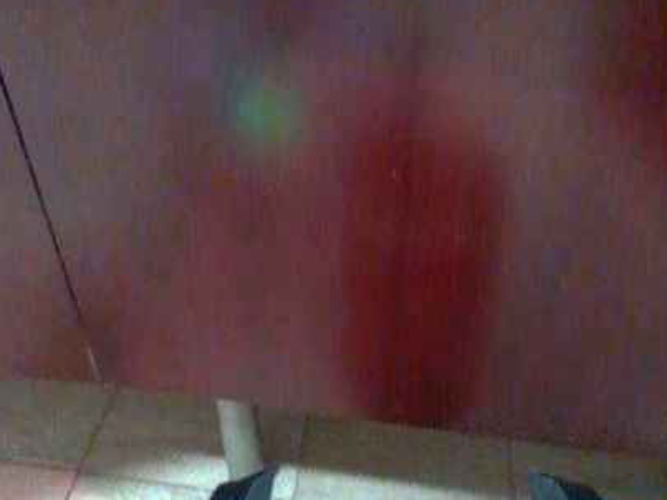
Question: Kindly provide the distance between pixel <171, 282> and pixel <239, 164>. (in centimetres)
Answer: Just about 12.0 centimetres.

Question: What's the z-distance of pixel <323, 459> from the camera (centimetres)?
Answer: It's roughly 72.3 centimetres from the lens.

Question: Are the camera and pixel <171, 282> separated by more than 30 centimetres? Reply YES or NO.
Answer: YES

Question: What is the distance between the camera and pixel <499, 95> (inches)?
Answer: I'd say 14.7 inches.

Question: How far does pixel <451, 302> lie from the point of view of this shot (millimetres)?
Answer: It's about 458 millimetres away.

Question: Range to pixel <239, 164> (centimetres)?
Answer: Roughly 42.9 centimetres.

